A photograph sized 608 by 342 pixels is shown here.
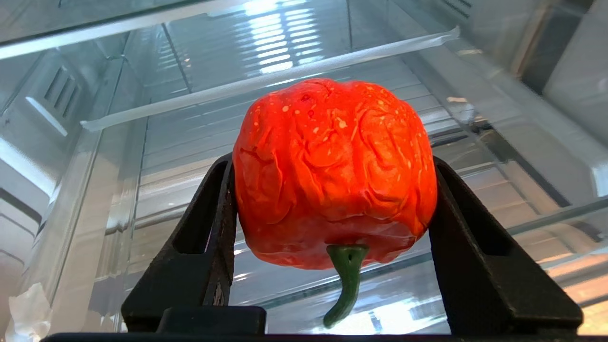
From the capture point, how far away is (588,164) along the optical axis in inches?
9.42
